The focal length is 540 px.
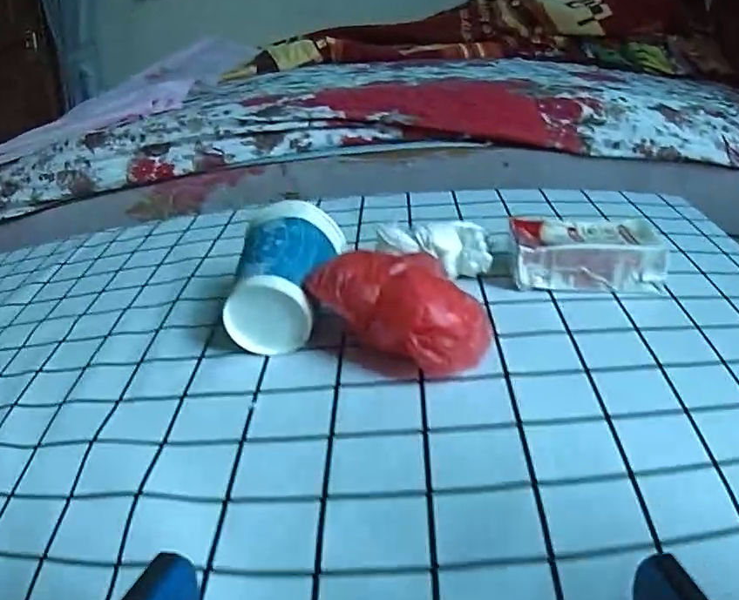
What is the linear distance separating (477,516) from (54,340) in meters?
0.342

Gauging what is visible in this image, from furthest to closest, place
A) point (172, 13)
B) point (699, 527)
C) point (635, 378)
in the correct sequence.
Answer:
point (172, 13)
point (635, 378)
point (699, 527)

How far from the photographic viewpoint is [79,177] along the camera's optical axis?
0.603m

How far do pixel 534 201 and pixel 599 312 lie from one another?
0.689 ft

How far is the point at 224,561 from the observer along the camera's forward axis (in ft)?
0.619

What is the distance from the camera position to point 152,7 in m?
1.746

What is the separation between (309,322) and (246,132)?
38.4 cm

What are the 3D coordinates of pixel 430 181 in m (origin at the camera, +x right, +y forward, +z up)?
(0.067, 0.594, 0.136)

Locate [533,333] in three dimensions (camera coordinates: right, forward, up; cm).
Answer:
(9.6, 30.4, -1.8)

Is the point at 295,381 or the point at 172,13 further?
the point at 172,13

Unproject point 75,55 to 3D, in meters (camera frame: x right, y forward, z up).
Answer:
(-1.114, 1.670, 0.991)

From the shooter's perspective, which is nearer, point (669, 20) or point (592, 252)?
point (592, 252)

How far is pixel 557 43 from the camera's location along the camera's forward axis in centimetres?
124.9

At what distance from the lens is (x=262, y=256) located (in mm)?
305

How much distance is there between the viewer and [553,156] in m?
0.572

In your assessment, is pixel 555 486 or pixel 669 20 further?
pixel 669 20

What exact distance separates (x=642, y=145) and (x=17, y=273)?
724 millimetres

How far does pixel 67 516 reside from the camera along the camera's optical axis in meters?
0.214

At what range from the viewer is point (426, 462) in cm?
22.5

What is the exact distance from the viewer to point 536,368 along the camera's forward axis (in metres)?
0.275

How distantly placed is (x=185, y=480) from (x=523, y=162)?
1.626 ft

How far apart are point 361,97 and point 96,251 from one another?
1.155ft

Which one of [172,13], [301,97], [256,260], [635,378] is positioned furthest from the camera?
[172,13]
